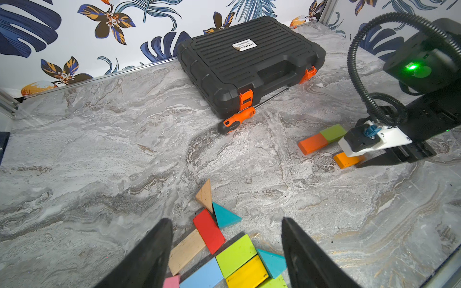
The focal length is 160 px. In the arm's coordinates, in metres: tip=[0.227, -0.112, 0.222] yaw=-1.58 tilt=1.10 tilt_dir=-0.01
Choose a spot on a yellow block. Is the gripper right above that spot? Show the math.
Yellow block: at (246, 274)
Going straight down, the gripper lands at: (225, 248)
Gap right in the image ≈ 0.033 m
Gap up in the image ≈ -0.030 m
Image right, in the arm's axes = (cos(yaw), sin(yaw)) = (cos(-1.58), sin(-1.58)) = (-0.009, -1.000)
Image up, in the arm's axes = (-sin(yaw), cos(yaw)) = (1.000, -0.009)
Move = gap right × image right + gap up × image up = 0.033 × (-0.009, -1.000) + (-0.030) × (1.000, -0.009) = (-0.030, -0.033) m
Goal = tip + move = (0.227, -0.112) + (-0.030, -0.033) = (0.197, -0.145) m
Distance to move = √((-0.030)² + (-0.033)²) = 0.045 m
Lined up (within 0.02 m)? 0.045 ≥ 0.02, so no
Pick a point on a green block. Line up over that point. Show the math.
Green block: at (235, 255)
Going straight down, the gripper lands at: (225, 248)
Gap right in the image ≈ 0.017 m
Gap up in the image ≈ -0.008 m
Image right, in the arm's axes = (cos(yaw), sin(yaw)) = (cos(-1.58), sin(-1.58)) = (-0.009, -1.000)
Image up, in the arm's axes = (-sin(yaw), cos(yaw)) = (1.000, -0.009)
Move = gap right × image right + gap up × image up = 0.017 × (-0.009, -1.000) + (-0.008) × (1.000, -0.009) = (-0.008, -0.017) m
Goal = tip + move = (0.227, -0.112) + (-0.008, -0.017) = (0.219, -0.129) m
Distance to move = √((-0.008)² + (-0.017)²) = 0.019 m
Lined up before the move (within 0.02 m)? 0.019 < 0.02, so yes
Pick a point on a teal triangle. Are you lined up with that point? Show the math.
Teal triangle: at (225, 215)
Going straight down, the gripper lands at: (225, 248)
Gap right in the image ≈ 0.000 m
Gap up in the image ≈ 0.045 m
Image right, in the arm's axes = (cos(yaw), sin(yaw)) = (cos(-1.58), sin(-1.58)) = (-0.009, -1.000)
Image up, in the arm's axes = (-sin(yaw), cos(yaw)) = (1.000, -0.009)
Move = gap right × image right + gap up × image up = 0.000 × (-0.009, -1.000) + 0.045 × (1.000, -0.009) = (0.045, 0.000) m
Goal = tip + move = (0.227, -0.112) + (0.045, 0.000) = (0.272, -0.112) m
Distance to move = √(0.045² + 0.000²) = 0.045 m
Lined up (within 0.02 m)? 0.045 ≥ 0.02, so no
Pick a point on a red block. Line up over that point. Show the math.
Red block: at (208, 231)
Going straight down, the gripper lands at: (225, 248)
Gap right in the image ≈ -0.028 m
Gap up in the image ≈ 0.023 m
Image right, in the arm's axes = (cos(yaw), sin(yaw)) = (cos(-1.58), sin(-1.58)) = (-0.009, -1.000)
Image up, in the arm's axes = (-sin(yaw), cos(yaw)) = (1.000, -0.009)
Move = gap right × image right + gap up × image up = -0.028 × (-0.009, -1.000) + 0.023 × (1.000, -0.009) = (0.023, 0.028) m
Goal = tip + move = (0.227, -0.112) + (0.023, 0.028) = (0.250, -0.084) m
Distance to move = √(0.023² + 0.028²) = 0.036 m
Lined up before the move (within 0.02 m)? 0.036 ≥ 0.02, so no
